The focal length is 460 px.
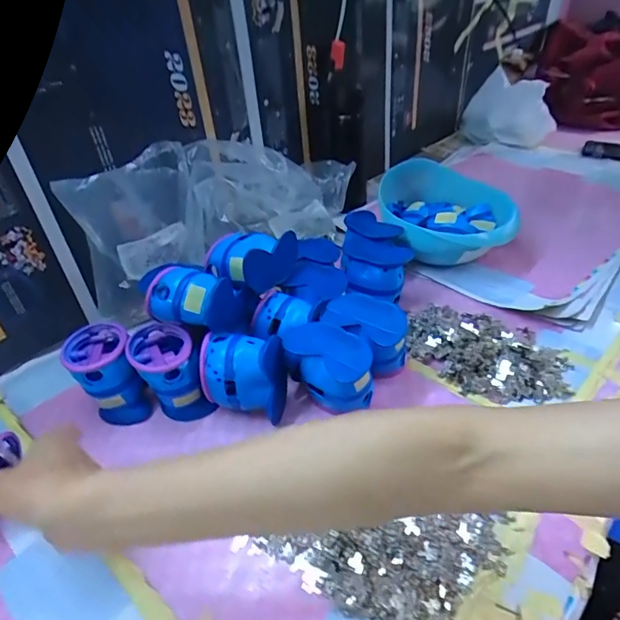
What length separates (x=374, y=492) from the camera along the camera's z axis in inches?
11.06

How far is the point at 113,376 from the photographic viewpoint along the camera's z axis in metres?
0.48

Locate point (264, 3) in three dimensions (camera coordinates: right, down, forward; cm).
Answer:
(-6.4, -42.7, 64.0)

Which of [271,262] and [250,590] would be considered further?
[271,262]

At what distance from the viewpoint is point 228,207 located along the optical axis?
25.96 inches

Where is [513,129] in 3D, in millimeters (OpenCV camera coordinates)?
(488, -432, 1104)

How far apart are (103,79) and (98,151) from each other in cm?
8.3

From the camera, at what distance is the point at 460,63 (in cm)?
112.1

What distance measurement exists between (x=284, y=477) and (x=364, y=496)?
5.1 cm

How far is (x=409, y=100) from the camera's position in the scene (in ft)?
3.30

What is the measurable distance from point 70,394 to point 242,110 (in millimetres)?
463

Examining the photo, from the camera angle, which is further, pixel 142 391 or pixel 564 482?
pixel 142 391

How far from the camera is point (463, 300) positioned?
2.094 ft

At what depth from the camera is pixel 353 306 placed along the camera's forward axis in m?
0.52

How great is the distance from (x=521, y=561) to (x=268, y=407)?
0.26 m

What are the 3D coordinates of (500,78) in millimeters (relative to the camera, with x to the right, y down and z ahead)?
(444, -540, 1072)

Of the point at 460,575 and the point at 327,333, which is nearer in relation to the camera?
the point at 460,575

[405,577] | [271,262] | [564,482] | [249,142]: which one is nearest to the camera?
[564,482]

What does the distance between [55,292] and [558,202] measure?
3.193 feet

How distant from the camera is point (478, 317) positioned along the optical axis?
1.980 ft

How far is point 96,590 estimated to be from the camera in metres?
0.37

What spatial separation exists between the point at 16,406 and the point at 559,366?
2.069 ft

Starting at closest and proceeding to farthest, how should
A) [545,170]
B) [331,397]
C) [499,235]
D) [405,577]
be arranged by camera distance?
[405,577] → [331,397] → [499,235] → [545,170]
